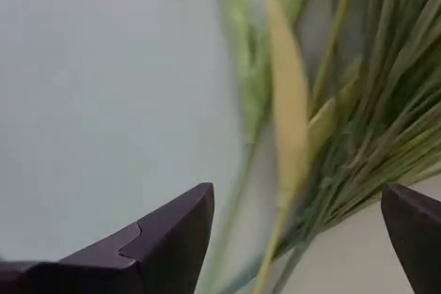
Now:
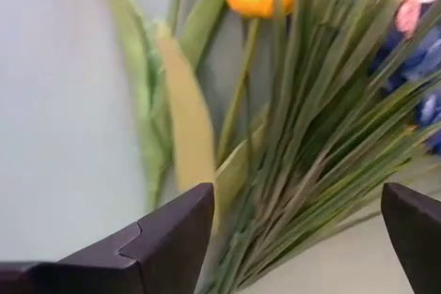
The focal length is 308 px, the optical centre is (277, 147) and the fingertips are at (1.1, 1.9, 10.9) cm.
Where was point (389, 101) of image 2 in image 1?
out of view
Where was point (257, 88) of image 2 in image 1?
[345, 49]
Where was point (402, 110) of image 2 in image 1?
out of view
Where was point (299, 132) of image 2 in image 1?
[389, 86]
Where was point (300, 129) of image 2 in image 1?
[390, 82]
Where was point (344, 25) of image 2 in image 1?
out of view
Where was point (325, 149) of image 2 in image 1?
[410, 103]
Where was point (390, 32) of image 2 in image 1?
out of view
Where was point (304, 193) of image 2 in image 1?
[387, 145]
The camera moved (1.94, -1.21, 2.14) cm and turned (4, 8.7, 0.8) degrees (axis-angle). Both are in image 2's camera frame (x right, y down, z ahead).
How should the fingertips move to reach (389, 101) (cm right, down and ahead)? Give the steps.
In image 1: out of view, so can't triangulate
Estimated depth ≈ 13.0 cm
Right of the camera = (x − centre x) × depth ÷ focal length = (389 − 277) × 13.0 ÷ 308 = 4.7 cm
Down from the camera = (y − centre y) × depth ÷ focal length = (101 − 147) × 13.0 ÷ 308 = -1.9 cm
Offset = (right, down, depth) − fingertips = (4.7, -1.9, 13.0) − (1.1, 1.9, 10.9) = (3.6, -3.8, 2.1) cm
Between the fingers? no
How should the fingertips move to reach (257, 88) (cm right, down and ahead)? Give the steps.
In image 1: (345, 49)
Lens distortion: small
Corrected for the turn = (345, 49) rotated by (-4, -8.7, -0.8) degrees = (295, 73)
Shift in x = 295 − 257 = 38 px
Pixels from centre = 295 − 277 = 18 px
Depth = (focal length × move right − pixels from centre × move ahead) ÷ shift = (308 × 1.94 − 18 × 2.14) ÷ 38 = (597.52 − 38.52) ÷ 38 = 559 ÷ 38 = 14.7 cm
Right of the camera = (x − centre x) × depth ÷ focal length = (257 − 277) × 14.7 ÷ 308 = -1.0 cm
Down from the camera = (y − centre y) × depth ÷ focal length = (88 − 147) × 14.7 ÷ 308 = -2.8 cm
Offset = (right, down, depth) − fingertips = (-1.0, -2.8, 14.7) − (1.1, 1.9, 10.9) = (-2.1, -4.7, 3.8) cm
Between the fingers? no
